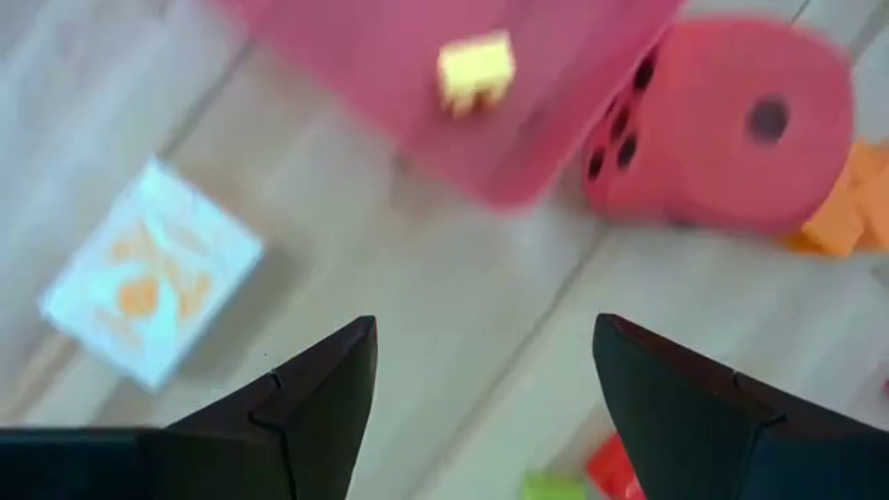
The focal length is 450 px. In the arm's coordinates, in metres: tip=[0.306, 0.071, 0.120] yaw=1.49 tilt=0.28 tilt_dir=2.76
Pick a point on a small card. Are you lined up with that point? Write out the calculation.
Small card: pixel (150, 271)
Spot straight below the gripper: (446, 270)
Error right in the picture ≈ -0.146 m
Error up in the picture ≈ 0.004 m
Picture right, in the arm's axes = (cos(yaw), sin(yaw)) = (cos(1.49), sin(1.49)) = (0.081, 0.997)
Picture up, in the arm's axes = (-sin(yaw), cos(yaw)) = (-0.997, 0.081)
Move = error right * picture right + error up * picture up = -0.146 * (0.081, 0.997) + 0.004 * (-0.997, 0.081) = (-0.016, -0.145) m
Goal = tip + move = (0.306, 0.071) + (-0.016, -0.145) = (0.290, -0.074) m
Length of the move = sqrt((-0.016)^2 + (-0.145)^2) = 0.146 m
Lined up (within 0.02 m)? 0.146 >= 0.02, so no
